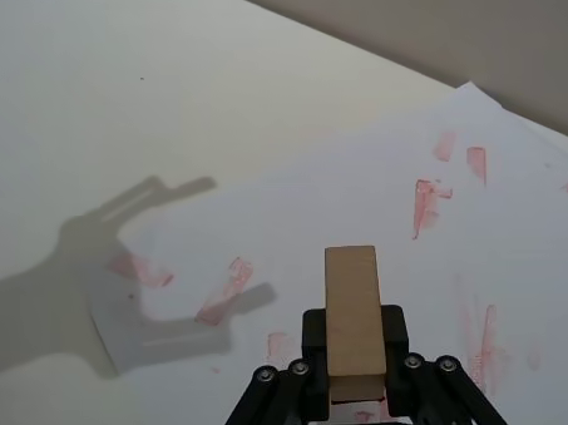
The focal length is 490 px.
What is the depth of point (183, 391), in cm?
21.5
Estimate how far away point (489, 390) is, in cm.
22.6
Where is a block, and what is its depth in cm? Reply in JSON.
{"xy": [356, 349], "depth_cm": 15.2}
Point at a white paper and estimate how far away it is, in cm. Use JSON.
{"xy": [539, 255], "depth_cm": 27.9}
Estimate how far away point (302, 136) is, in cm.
32.7
